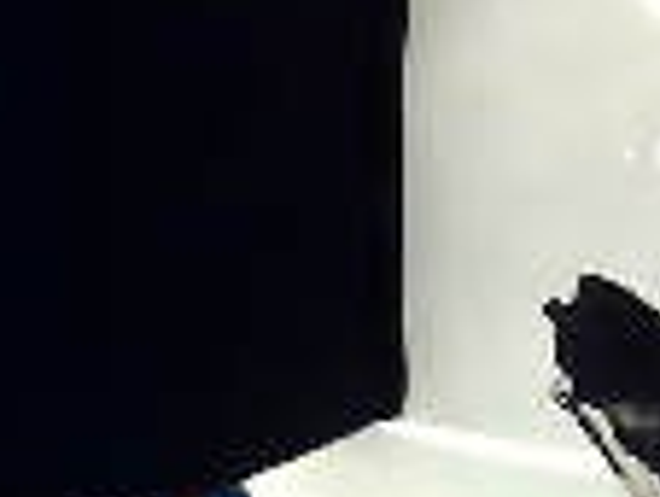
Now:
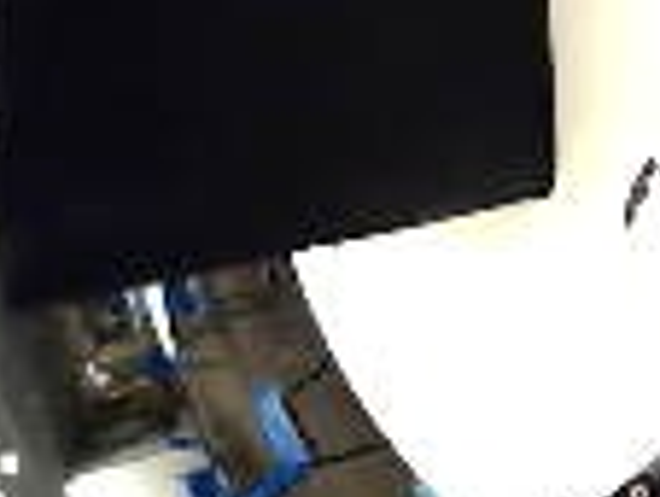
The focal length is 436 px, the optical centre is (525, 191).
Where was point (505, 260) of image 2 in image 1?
[360, 462]
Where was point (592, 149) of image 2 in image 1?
[447, 387]
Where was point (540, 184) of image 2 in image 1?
[374, 418]
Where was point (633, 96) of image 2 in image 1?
[502, 336]
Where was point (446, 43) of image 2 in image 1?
[161, 275]
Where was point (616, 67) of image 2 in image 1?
[481, 281]
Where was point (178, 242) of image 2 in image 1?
moved
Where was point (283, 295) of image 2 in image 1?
hidden
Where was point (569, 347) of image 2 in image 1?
out of view
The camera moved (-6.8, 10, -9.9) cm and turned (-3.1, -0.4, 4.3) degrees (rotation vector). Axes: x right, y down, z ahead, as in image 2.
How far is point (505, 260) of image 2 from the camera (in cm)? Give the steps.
Match in image 1: (360, 462)
Lens distortion: too large to triangulate
Depth by eye ≈ 32.9 cm
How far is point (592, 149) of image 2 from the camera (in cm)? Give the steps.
Match in image 1: (447, 387)
Lens distortion: too large to triangulate
Depth by eye ≈ 27.4 cm
